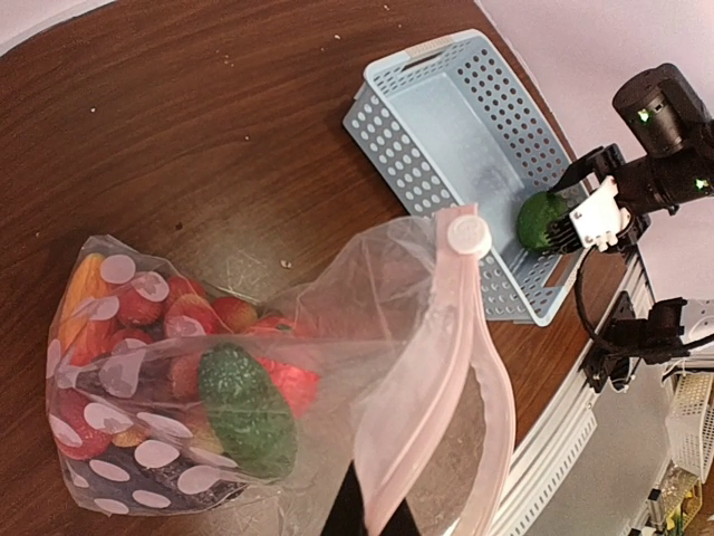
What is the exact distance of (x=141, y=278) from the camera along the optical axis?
0.224 m

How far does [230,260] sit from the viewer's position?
0.991 feet

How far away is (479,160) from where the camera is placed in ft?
1.450

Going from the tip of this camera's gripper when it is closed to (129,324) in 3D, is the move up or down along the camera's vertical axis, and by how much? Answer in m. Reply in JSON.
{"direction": "up", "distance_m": 0.025}

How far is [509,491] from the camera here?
404 mm

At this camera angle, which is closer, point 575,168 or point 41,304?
point 41,304

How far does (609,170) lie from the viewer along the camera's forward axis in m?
0.323

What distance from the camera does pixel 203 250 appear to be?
0.960 ft

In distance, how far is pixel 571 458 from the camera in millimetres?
464

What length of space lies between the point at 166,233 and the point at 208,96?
5.49 inches

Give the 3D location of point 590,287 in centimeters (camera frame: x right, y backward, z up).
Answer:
(35.6, -52.6, -1.2)

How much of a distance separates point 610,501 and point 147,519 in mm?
726

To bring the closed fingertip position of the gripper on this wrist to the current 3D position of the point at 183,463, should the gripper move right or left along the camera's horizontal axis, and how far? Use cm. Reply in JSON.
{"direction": "left", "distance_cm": 10.9}

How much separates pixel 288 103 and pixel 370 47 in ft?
0.476

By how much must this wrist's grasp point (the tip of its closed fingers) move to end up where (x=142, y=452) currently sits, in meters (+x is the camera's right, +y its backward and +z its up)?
(-0.129, -0.080, -0.046)

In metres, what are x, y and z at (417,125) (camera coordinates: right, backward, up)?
(0.059, -0.406, 0.178)

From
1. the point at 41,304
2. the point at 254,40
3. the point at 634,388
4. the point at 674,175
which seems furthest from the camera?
the point at 634,388

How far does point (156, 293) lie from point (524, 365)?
0.411m

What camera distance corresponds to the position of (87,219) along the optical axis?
0.251 m

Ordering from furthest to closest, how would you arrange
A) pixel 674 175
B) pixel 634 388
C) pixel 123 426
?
pixel 634 388 → pixel 674 175 → pixel 123 426

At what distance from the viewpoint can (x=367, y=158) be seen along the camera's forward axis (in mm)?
374

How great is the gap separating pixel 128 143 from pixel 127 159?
0.016m

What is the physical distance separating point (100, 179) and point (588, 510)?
0.799 metres

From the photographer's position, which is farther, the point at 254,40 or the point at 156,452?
the point at 254,40

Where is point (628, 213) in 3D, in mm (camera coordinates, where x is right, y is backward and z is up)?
(267, -316, 67)

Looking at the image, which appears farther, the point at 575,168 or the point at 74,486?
the point at 575,168

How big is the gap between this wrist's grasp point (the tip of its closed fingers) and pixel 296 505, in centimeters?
25.2
